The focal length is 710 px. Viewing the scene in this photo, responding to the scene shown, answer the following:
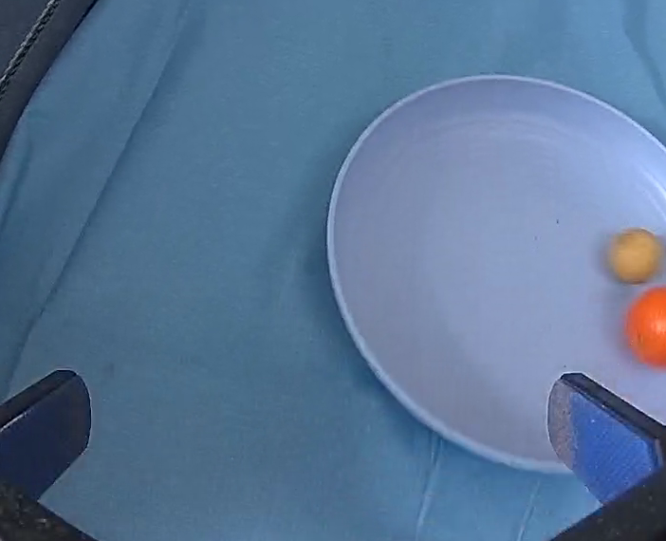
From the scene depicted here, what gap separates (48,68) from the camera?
324 millimetres

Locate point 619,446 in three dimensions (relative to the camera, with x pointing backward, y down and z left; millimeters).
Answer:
(-108, 30, -47)

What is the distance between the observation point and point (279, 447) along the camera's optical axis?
26.9 cm

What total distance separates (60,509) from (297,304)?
0.129 m

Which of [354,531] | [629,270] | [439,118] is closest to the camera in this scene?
[354,531]

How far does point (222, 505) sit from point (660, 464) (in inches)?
7.73

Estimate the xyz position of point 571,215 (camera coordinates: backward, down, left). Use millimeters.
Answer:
(-326, -25, -114)

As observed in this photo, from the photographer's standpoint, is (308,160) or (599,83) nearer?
(308,160)

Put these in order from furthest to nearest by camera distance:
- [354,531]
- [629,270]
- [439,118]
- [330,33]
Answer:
[330,33] → [439,118] → [629,270] → [354,531]

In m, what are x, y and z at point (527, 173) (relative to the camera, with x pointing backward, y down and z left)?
(-0.332, -0.046, -0.094)

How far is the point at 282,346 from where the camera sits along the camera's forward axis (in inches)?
11.29

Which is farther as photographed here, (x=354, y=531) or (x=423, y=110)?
(x=423, y=110)

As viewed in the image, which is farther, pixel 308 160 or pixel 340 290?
pixel 308 160

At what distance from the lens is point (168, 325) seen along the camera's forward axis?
28.6 cm

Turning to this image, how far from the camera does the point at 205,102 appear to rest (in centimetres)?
33.8

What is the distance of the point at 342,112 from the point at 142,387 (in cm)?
16.4

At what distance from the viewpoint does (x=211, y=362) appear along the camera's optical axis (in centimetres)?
28.2

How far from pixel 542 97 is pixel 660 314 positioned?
0.127 metres

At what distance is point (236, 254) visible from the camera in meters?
0.304

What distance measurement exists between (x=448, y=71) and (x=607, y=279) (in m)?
0.137

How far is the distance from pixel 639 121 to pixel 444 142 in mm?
126

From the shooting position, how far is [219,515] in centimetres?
25.5

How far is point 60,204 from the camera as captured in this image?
11.96 inches
